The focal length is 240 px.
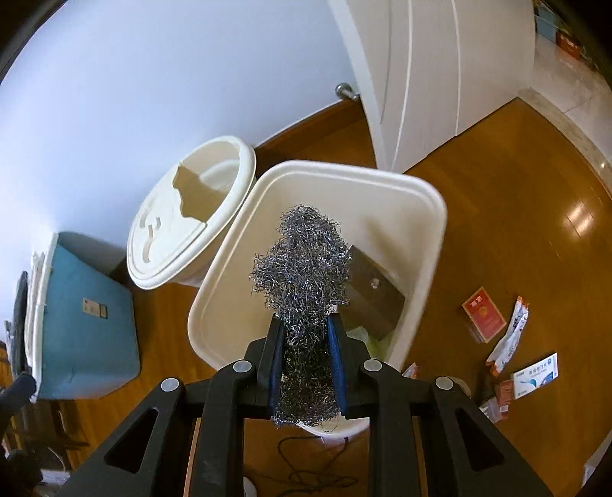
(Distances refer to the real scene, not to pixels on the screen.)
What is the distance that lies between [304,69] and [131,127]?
392 millimetres

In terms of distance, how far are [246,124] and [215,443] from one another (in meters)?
0.565

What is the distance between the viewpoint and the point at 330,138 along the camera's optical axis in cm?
61.5

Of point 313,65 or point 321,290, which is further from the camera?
point 313,65

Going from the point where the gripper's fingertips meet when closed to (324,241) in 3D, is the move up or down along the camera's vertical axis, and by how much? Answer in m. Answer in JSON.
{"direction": "up", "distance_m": 0.047}

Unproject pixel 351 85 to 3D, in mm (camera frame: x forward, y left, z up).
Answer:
(477, -125, 455)

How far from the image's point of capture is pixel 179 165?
0.462 m

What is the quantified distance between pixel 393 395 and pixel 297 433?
444 mm

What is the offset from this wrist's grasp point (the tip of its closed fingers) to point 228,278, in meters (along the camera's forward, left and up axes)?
(0.107, 0.078, 0.018)

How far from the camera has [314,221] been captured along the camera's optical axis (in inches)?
5.29

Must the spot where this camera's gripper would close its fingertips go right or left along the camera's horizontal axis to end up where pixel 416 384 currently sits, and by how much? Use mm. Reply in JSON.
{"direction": "right", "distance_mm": 39}

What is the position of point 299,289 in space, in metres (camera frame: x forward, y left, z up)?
(0.117, 0.002, -0.014)

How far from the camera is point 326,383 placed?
108 mm

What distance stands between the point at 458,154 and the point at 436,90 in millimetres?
269

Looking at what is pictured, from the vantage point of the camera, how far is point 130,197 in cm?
45.1

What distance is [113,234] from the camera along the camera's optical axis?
499 mm

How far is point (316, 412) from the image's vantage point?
106 mm

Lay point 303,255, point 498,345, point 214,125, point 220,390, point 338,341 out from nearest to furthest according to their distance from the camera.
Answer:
point 220,390
point 338,341
point 303,255
point 498,345
point 214,125

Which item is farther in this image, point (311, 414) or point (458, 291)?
point (458, 291)

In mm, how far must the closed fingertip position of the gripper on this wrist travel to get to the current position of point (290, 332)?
20

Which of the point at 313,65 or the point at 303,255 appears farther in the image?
the point at 313,65

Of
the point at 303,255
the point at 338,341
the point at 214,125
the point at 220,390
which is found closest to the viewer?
the point at 220,390

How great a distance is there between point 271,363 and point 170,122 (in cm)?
50.6

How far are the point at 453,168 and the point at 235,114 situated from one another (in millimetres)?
543

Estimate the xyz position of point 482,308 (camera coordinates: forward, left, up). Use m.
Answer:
(0.353, -0.347, -0.092)

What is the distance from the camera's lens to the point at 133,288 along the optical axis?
713 millimetres

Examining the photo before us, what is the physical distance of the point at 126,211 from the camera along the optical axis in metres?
0.477
